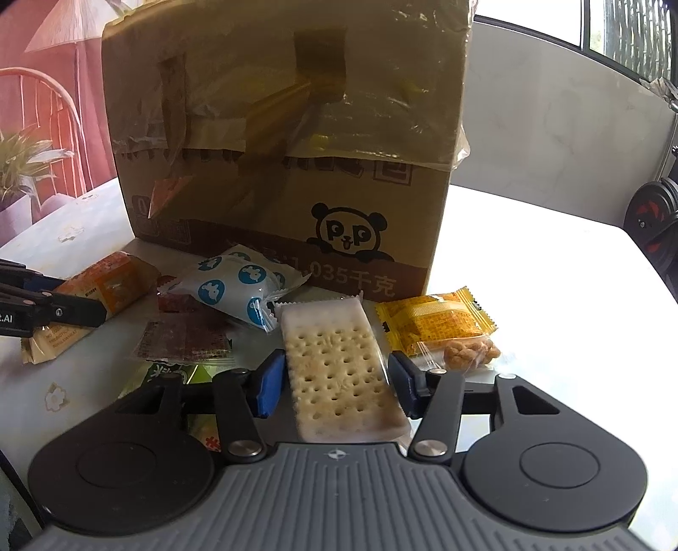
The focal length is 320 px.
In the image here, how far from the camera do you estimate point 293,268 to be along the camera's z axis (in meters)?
0.218

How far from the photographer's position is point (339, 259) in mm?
201

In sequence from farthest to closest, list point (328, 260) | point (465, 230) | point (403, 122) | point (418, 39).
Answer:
point (465, 230), point (328, 260), point (403, 122), point (418, 39)

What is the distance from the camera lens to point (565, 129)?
107.8 centimetres

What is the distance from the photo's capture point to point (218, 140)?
0.174 metres

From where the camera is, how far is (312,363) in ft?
0.424

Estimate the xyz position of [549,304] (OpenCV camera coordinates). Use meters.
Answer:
(0.168, 0.019, 0.210)

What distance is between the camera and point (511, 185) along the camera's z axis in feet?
4.384

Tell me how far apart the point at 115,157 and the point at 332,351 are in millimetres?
269

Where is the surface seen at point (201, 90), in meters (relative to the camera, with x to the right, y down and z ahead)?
(-0.086, -0.120, 0.160)

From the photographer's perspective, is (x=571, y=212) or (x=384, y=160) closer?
(x=384, y=160)

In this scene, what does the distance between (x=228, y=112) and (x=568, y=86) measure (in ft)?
5.211

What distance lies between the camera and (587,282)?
23.5cm

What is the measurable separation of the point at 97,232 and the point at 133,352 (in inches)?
9.27

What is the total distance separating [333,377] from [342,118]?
0.123 metres

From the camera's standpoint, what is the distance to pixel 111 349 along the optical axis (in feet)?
0.545

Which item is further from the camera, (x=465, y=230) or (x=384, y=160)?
(x=465, y=230)

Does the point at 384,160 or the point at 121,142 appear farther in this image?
the point at 121,142

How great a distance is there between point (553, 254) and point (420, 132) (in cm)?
23.6

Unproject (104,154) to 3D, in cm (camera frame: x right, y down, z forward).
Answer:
(-47.5, -25.7, 47.4)

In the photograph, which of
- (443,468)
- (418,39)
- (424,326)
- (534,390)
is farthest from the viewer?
(424,326)

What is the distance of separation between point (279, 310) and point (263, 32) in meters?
0.155

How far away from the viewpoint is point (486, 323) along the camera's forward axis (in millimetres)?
181
